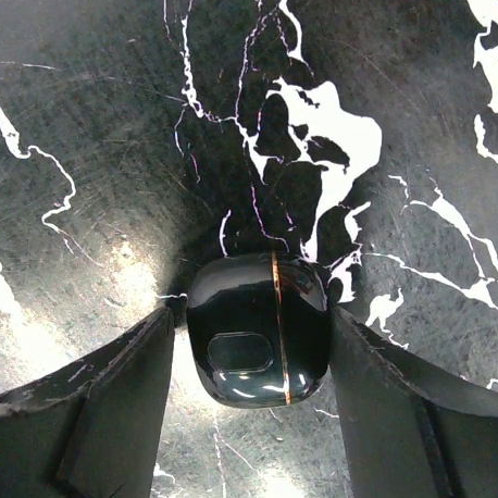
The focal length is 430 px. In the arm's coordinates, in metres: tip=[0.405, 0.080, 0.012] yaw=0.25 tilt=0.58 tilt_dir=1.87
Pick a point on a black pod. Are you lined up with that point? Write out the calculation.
Black pod: at (258, 344)
Where the gripper would land: (247, 317)
Gap right in the image ≈ 0.003 m
Gap up in the image ≈ 0.001 m
Image right, in the arm's axes = (cos(yaw), sin(yaw)) = (cos(0.25), sin(0.25)) = (0.969, 0.247)
Image up, in the arm's axes = (-sin(yaw), cos(yaw)) = (-0.247, 0.969)
Move = gap right · image right + gap up · image up = 0.003 · (0.969, 0.247) + 0.001 · (-0.247, 0.969) = (0.003, 0.002) m
Target = tip + move = (0.405, 0.080) + (0.003, 0.002) = (0.408, 0.082) m
Length of the move = √(0.003² + 0.002²) = 0.004 m
Lined up (within 0.02 m)? 0.004 < 0.02, so yes
